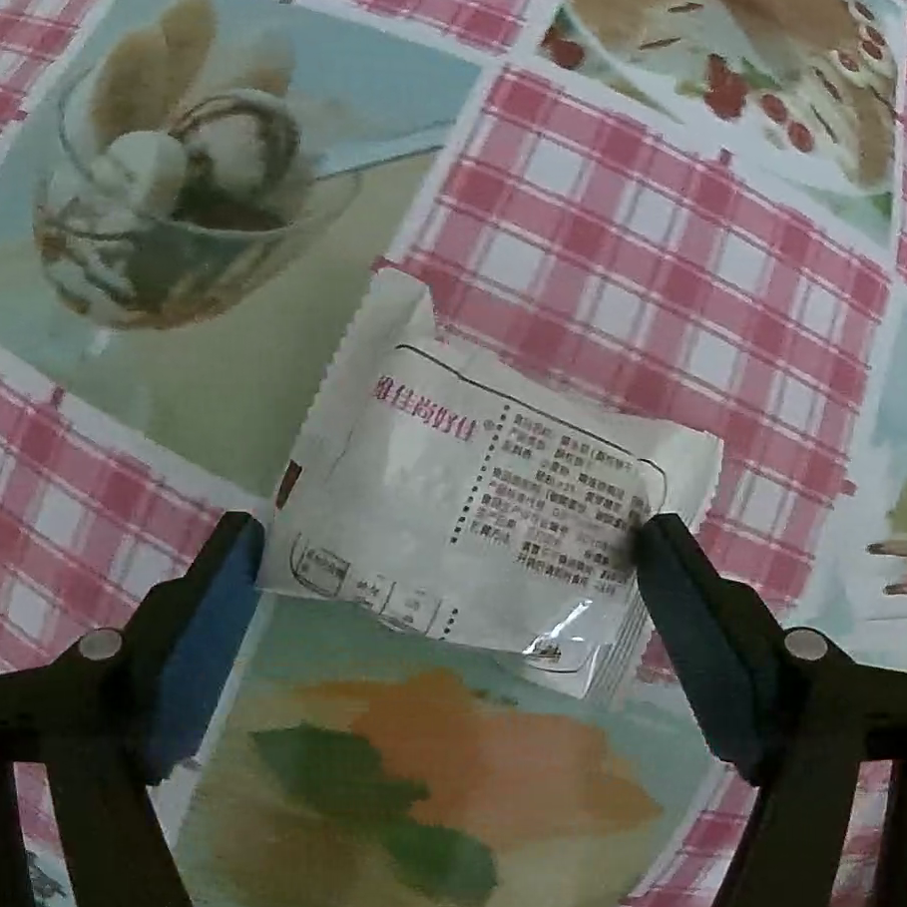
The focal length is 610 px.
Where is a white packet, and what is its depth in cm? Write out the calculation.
Position in the image: (474, 503)
Opposite edges: (307, 418), (630, 567)
Apparent size = √((630 - 307)² + (567 - 418)²) = 356 px
Actual size ≈ 7.3 cm
Distance = focal length · actual size / apparent size = 610 · 7.3 / 356 = 12.5 cm
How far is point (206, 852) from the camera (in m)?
0.11
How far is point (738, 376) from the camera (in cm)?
13.4
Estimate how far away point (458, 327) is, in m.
0.13
